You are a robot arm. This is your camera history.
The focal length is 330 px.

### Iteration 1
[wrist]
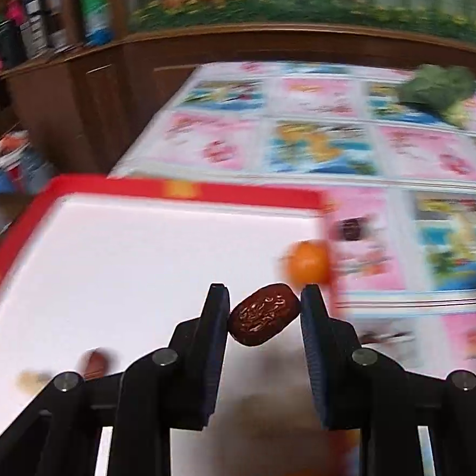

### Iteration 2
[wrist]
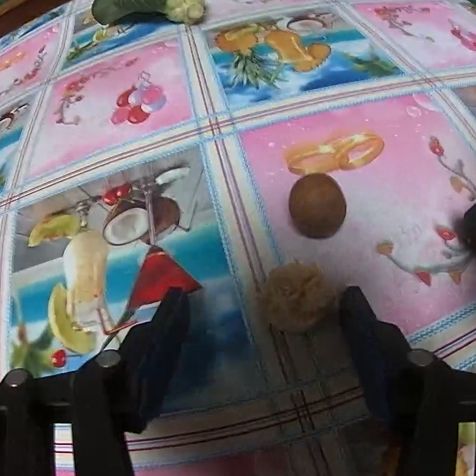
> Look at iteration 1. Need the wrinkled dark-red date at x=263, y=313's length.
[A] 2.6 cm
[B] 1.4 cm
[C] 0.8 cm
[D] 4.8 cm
[A] 2.6 cm
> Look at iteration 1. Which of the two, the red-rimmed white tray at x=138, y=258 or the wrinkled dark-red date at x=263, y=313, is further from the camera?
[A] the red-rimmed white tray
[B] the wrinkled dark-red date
[A] the red-rimmed white tray
